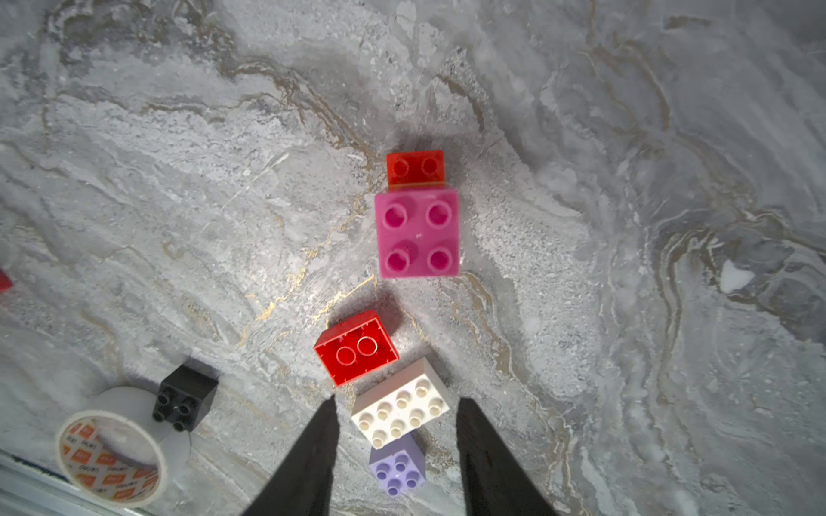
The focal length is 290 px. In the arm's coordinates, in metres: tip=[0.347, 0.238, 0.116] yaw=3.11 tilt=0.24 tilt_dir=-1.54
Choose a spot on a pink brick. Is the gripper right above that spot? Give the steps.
Pink brick: pixel (417, 216)
Spot straight below the gripper: (405, 293)
Error right in the picture ≈ 0.004 m
Error up in the picture ≈ 0.058 m
Picture right, in the arm's axes = (cos(yaw), sin(yaw)) = (cos(3.11), sin(3.11)) = (-1.000, 0.032)
Picture up, in the arm's axes = (-sin(yaw), cos(yaw)) = (-0.032, -1.000)
Move = error right × picture right + error up × picture up = 0.004 × (-1.000, 0.032) + 0.058 × (-0.032, -1.000) = (-0.006, -0.058) m
Target = tip + move = (0.347, 0.238) + (-0.006, -0.058) = (0.341, 0.180) m
Distance to move = √((-0.006)² + (-0.058)²) = 0.058 m
Lined up (within 0.02 m)? 0.058 ≥ 0.02, so no
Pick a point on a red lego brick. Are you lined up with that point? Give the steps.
Red lego brick: pixel (354, 348)
Spot straight below the gripper: (405, 293)
Error right in the picture ≈ -0.033 m
Error up in the picture ≈ -0.030 m
Picture right, in the arm's axes = (cos(yaw), sin(yaw)) = (cos(3.11), sin(3.11)) = (-1.000, 0.032)
Picture up, in the arm's axes = (-sin(yaw), cos(yaw)) = (-0.032, -1.000)
Move = error right × picture right + error up × picture up = -0.033 × (-1.000, 0.032) + (-0.030) × (-0.032, -1.000) = (0.034, 0.029) m
Target = tip + move = (0.347, 0.238) + (0.034, 0.029) = (0.381, 0.267) m
Distance to move = √(0.034² + 0.029²) = 0.045 m
Lined up (within 0.02 m)? 0.045 ≥ 0.02, so no
